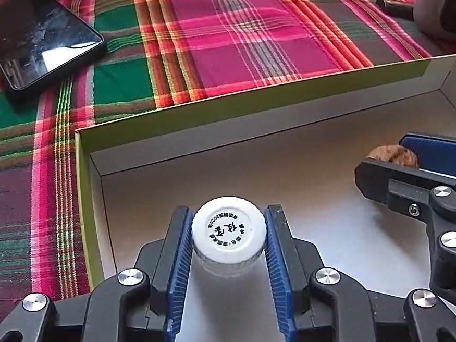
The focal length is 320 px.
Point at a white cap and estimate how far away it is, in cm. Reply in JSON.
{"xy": [228, 228], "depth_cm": 10.9}
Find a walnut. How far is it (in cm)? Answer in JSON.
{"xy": [399, 155], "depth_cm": 13.8}
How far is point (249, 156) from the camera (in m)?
0.16
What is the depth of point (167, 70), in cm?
19.8
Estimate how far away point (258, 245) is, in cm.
10.7
